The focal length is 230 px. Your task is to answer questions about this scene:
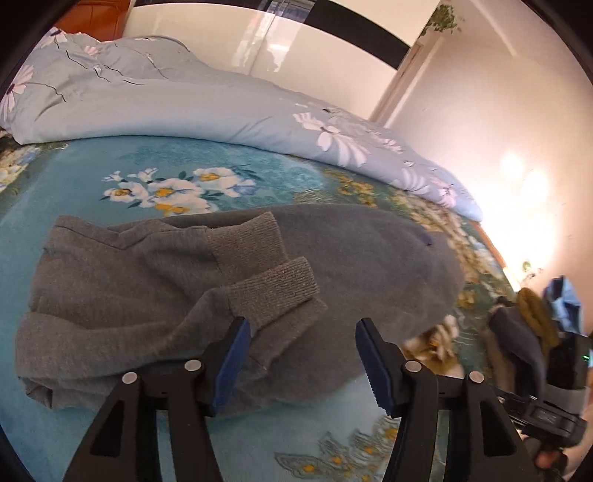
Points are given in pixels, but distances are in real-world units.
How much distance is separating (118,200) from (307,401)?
1.025 ft

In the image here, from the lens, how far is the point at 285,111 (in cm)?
50.2

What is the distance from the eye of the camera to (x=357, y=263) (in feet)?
0.801

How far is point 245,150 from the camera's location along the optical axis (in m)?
0.399

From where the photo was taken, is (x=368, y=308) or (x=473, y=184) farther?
(x=473, y=184)

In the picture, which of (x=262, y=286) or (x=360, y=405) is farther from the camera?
(x=360, y=405)

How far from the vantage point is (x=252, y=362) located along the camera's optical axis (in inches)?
5.02

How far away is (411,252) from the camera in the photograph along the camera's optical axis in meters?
0.278

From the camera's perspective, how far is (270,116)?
1.368 ft

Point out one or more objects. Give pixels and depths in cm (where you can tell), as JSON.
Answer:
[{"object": "floral bedspread", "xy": [111, 167]}, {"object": "light blue flowered quilt", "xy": [185, 100], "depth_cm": 37.0}, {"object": "ribbed cuffs", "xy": [274, 293], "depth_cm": 14.5}, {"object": "grey sweater", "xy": [193, 289], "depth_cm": 15.6}]

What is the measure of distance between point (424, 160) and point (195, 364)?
1139mm

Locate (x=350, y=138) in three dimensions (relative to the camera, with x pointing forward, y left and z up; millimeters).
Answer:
(563, -140, 346)

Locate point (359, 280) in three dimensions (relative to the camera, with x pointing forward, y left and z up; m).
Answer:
(0.233, -0.062, -0.020)

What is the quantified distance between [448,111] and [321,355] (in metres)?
3.162

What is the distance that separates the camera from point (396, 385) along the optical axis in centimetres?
6.4

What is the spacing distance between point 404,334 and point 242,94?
694 millimetres

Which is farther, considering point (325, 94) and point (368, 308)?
point (325, 94)

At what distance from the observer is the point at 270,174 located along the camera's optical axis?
0.369 meters
